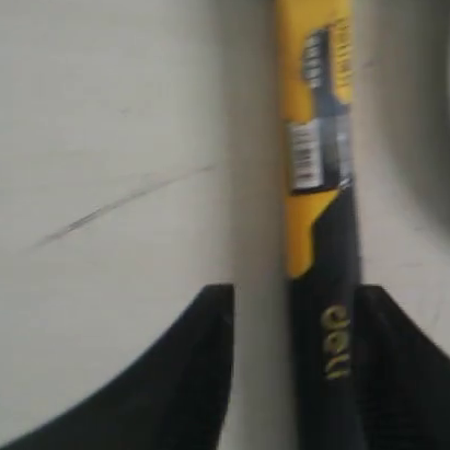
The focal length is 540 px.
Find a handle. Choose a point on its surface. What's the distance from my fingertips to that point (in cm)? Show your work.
Where the fingertips would meet: pixel (299, 324), depth ≈ 12.0 cm
Handle: pixel (313, 10), depth ≈ 18.3 cm
Forward = object depth − fingertip depth = 18.3 − 12.0 = 6.3 cm
Right of the fingertips ≈ 0.6 cm
Down from the fingertips ≈ -8.9 cm
Total distance = √(forward² + right² + down²) = √(6.3² + 0.6² + (-8.9)²) = 10.9 cm
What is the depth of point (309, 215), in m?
0.195
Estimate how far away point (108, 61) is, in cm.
19.4
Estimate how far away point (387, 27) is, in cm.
20.7
